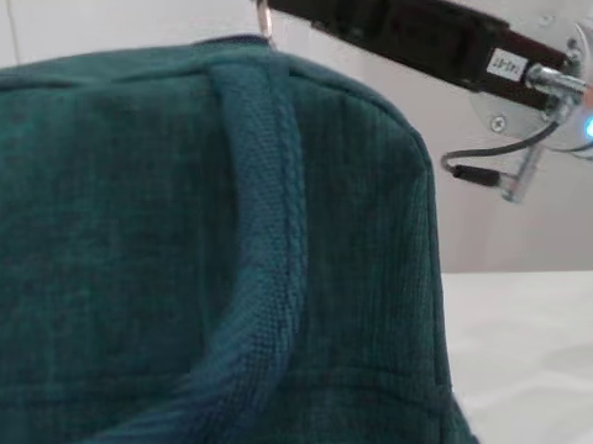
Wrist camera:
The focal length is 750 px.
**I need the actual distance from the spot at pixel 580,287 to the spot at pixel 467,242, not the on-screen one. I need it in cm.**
Approximately 92 centimetres.

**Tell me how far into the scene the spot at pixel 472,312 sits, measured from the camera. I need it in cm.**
Approximately 61 centimetres.

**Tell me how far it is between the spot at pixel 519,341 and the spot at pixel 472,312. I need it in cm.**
Approximately 8 centimetres.

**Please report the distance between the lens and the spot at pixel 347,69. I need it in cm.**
Approximately 143 centimetres.

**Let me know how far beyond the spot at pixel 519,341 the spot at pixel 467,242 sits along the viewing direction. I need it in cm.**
Approximately 103 centimetres.

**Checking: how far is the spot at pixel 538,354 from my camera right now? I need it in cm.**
Approximately 50 centimetres.

